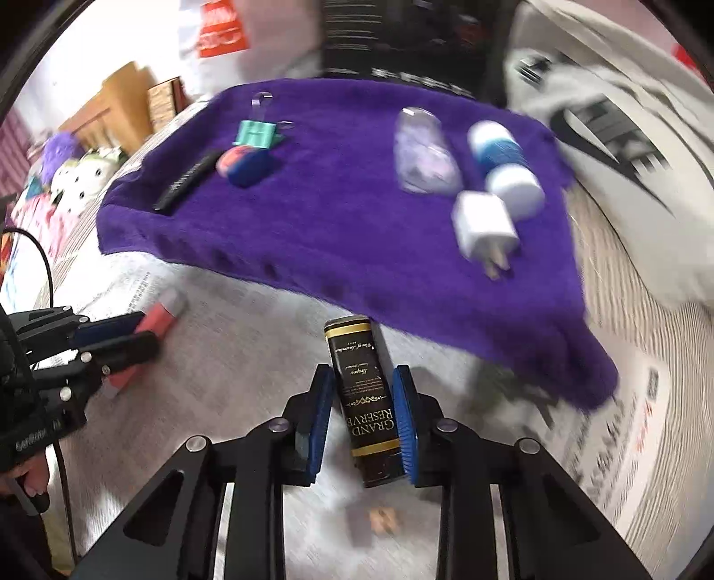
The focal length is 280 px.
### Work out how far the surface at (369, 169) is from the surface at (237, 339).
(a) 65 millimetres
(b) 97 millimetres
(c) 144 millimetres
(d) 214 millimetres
c

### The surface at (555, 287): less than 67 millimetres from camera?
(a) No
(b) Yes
a

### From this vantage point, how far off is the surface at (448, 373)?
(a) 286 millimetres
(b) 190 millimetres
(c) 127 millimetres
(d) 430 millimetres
c

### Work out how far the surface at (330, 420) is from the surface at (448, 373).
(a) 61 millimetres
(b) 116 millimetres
a

